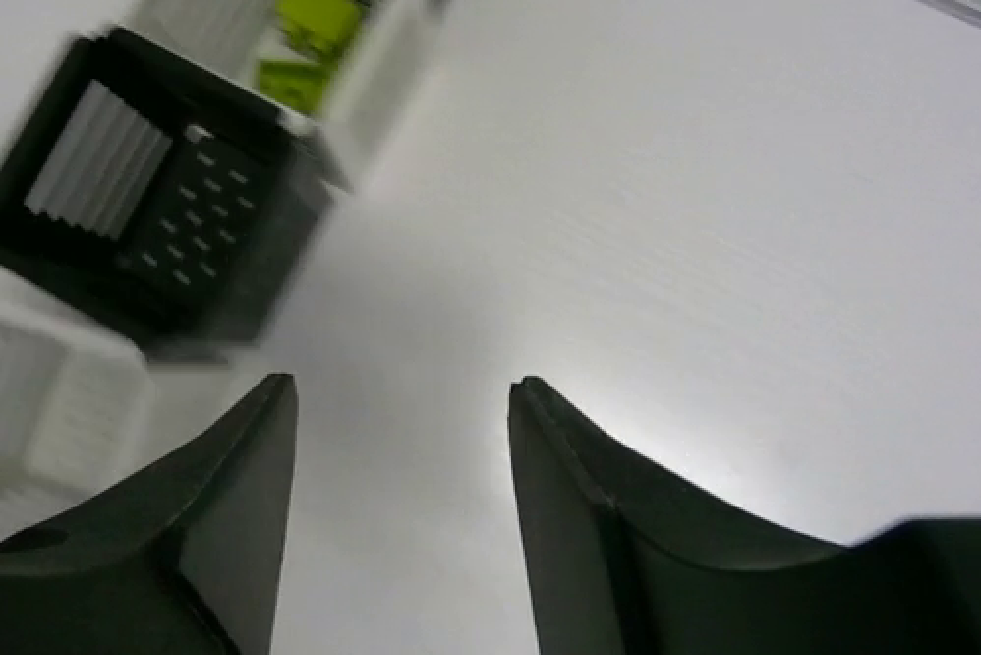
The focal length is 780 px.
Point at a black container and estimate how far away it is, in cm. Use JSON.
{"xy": [154, 197], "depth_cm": 34.5}
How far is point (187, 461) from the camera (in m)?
0.099
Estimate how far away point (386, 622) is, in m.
0.326
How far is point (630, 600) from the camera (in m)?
0.071
